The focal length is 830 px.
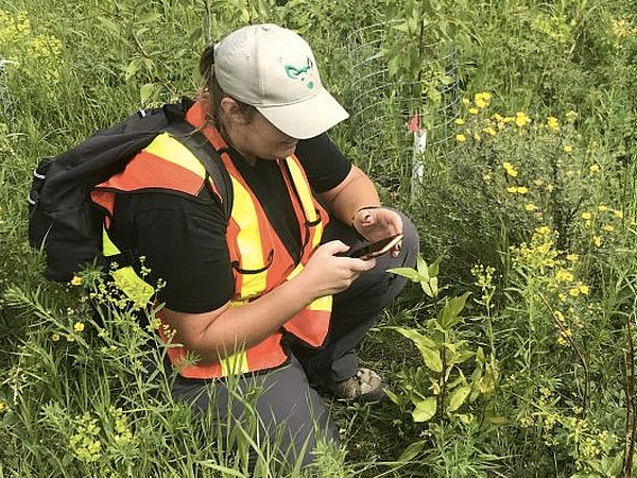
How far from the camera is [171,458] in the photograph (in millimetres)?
2380

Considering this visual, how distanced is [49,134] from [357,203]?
1865 mm

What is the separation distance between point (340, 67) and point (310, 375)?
5.96ft

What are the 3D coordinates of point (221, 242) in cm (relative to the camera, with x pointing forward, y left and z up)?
(226, 26, -1)

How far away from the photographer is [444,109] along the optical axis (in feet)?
12.8

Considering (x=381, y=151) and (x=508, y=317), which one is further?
(x=381, y=151)

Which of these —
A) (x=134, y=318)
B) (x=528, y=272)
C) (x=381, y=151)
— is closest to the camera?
(x=134, y=318)

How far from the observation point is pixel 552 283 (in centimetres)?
257

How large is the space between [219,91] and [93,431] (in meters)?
0.96

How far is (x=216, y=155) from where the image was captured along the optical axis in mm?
2302

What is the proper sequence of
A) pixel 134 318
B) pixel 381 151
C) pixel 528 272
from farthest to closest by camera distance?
1. pixel 381 151
2. pixel 528 272
3. pixel 134 318

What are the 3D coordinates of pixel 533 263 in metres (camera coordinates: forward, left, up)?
(2.51, -0.65, -0.08)

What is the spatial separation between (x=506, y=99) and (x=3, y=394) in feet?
8.70

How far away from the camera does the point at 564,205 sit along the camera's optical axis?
2.97 meters

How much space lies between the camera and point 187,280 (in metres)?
2.26

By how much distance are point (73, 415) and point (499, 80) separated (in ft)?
8.74

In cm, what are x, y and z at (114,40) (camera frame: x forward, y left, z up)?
(435, 106, 102)

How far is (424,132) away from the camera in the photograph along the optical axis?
349cm

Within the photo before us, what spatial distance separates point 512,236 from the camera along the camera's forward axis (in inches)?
121

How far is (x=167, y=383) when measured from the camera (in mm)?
2284

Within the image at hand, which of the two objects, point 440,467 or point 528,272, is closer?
point 440,467

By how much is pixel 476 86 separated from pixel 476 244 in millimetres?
1277

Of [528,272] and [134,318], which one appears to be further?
[528,272]
